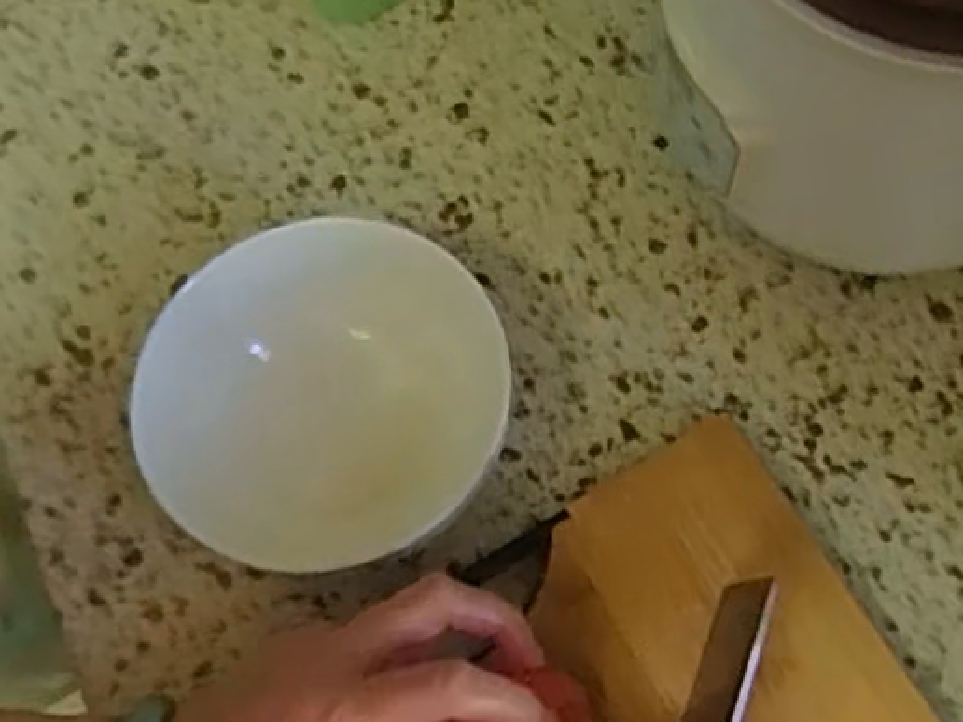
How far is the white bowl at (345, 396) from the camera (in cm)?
50.3
